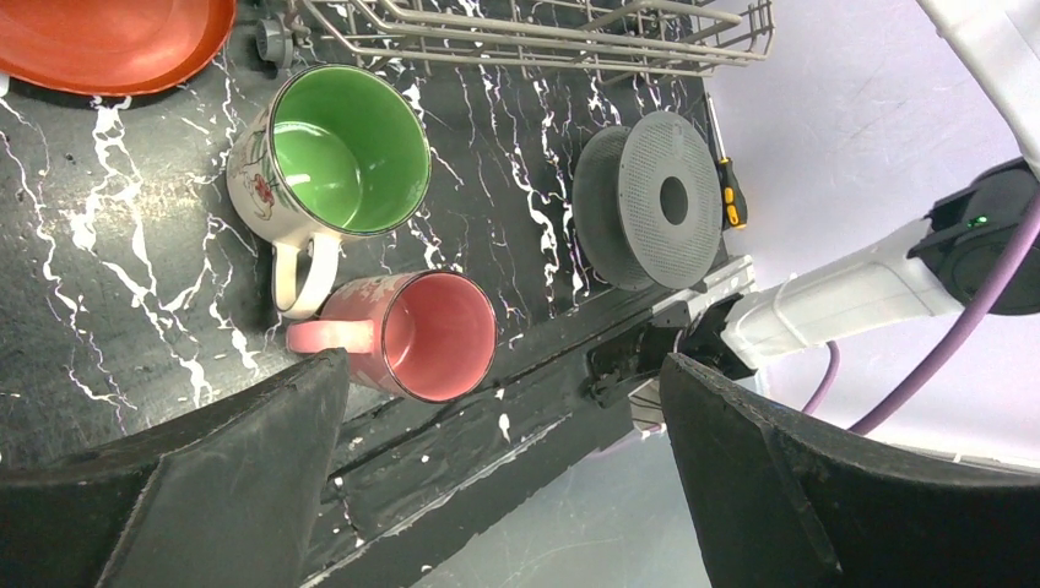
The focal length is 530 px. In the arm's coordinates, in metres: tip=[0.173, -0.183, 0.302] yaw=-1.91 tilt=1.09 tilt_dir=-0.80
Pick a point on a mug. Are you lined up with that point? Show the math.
Mug: pixel (330, 152)
Going straight down, the gripper lands at: (238, 338)
Gap right in the image ≈ 0.056 m
Gap up in the image ≈ 0.139 m
Image right, in the arm's axes = (cos(yaw), sin(yaw)) = (cos(-1.91), sin(-1.91)) = (-0.333, -0.943)
Image up, in the arm's axes = (-sin(yaw), cos(yaw)) = (0.943, -0.333)
Move = gap right * image right + gap up * image up = 0.056 * (-0.333, -0.943) + 0.139 * (0.943, -0.333) = (0.112, -0.099) m
Target = tip + move = (0.173, -0.183) + (0.112, -0.099) = (0.285, -0.282) m
Length of the move = sqrt(0.112^2 + (-0.099)^2) = 0.149 m
Lined up (within 0.02 m)? 0.149 >= 0.02, so no
